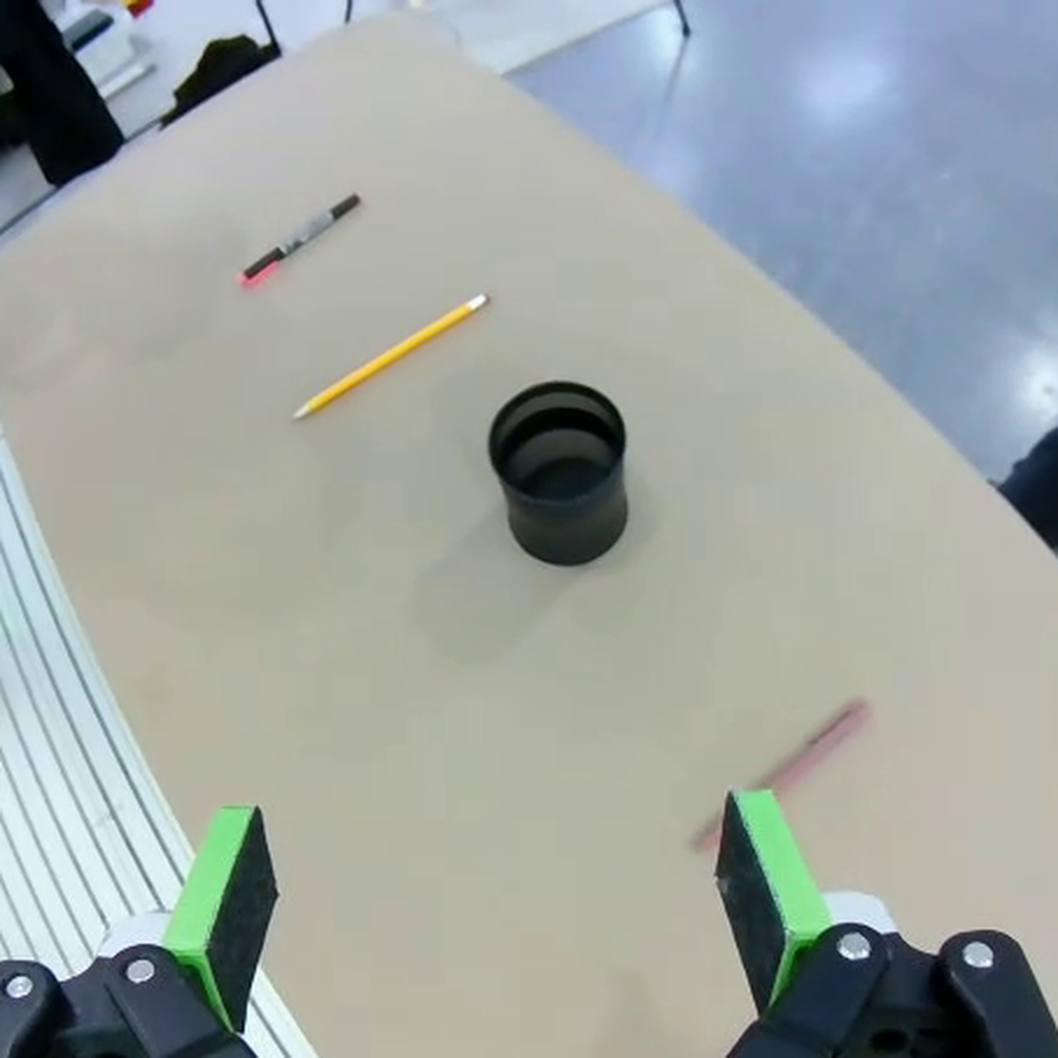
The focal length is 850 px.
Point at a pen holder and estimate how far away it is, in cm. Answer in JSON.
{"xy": [558, 441], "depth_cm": 54.9}
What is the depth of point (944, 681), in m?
0.493
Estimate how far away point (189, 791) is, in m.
0.556
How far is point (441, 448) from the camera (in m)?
0.616
